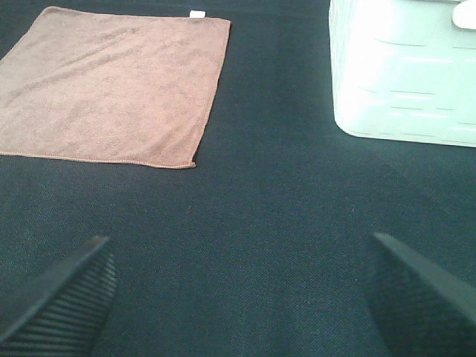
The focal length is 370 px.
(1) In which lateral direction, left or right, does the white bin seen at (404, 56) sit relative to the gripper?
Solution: right
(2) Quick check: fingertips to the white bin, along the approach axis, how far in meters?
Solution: around 0.269 m
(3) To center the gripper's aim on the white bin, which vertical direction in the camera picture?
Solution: up
